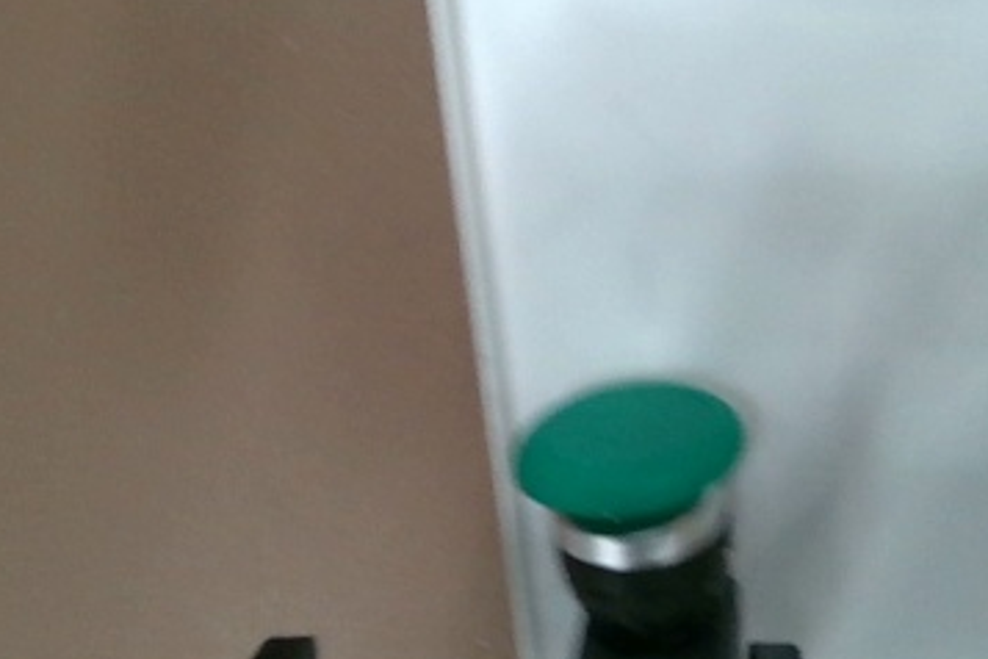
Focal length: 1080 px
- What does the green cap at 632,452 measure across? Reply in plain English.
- Around 4.4 centimetres across.
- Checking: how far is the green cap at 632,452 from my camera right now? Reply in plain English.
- I'd estimate 21.8 centimetres.
